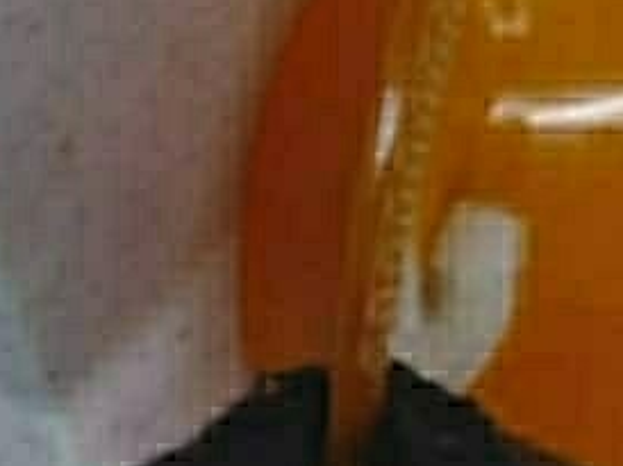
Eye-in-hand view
The camera is separated from point (x=535, y=410) by 28.6 centimeters.
The range from the camera to the pale curled shrimp at (x=464, y=285) is 27.3 centimeters.
From where the picture was taken, point (x=301, y=255) is about 19.2 centimeters away.
